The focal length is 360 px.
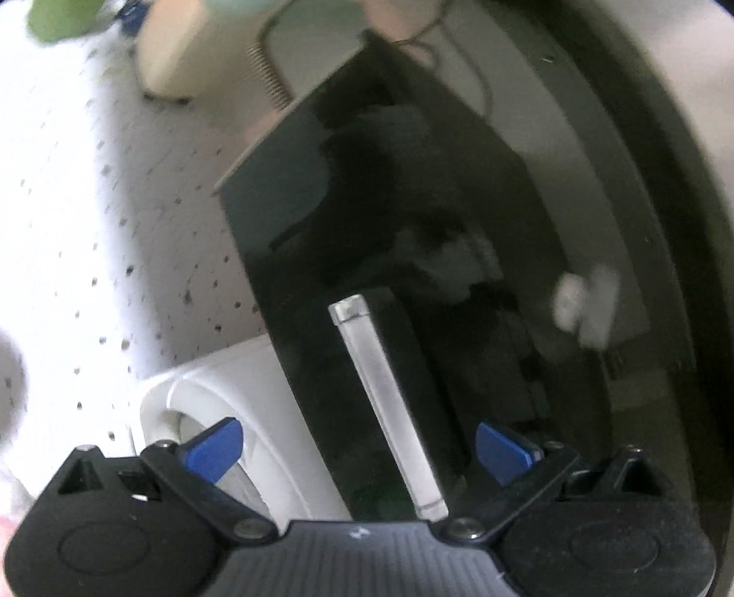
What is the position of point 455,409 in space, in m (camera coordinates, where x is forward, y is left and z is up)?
(0.205, -0.053, -0.065)

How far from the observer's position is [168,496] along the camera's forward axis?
64mm

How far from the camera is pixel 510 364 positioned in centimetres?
18.8

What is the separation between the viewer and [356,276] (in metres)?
0.232

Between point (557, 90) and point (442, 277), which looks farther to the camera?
point (557, 90)

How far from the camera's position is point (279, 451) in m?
0.338

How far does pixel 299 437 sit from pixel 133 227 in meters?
0.587

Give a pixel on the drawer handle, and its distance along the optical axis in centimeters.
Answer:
(387, 402), 19.7 centimeters

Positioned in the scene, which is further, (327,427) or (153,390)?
(153,390)

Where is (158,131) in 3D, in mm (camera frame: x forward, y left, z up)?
(754, 526, 443)

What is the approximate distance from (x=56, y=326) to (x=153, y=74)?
649 millimetres

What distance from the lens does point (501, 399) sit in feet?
0.631

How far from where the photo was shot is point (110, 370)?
51.6 centimetres

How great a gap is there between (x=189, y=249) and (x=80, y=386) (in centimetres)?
37.5

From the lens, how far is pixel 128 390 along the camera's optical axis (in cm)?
52.9

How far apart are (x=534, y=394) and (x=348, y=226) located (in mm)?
152

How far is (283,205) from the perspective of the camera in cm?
26.2

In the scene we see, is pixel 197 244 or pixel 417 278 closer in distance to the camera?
pixel 417 278
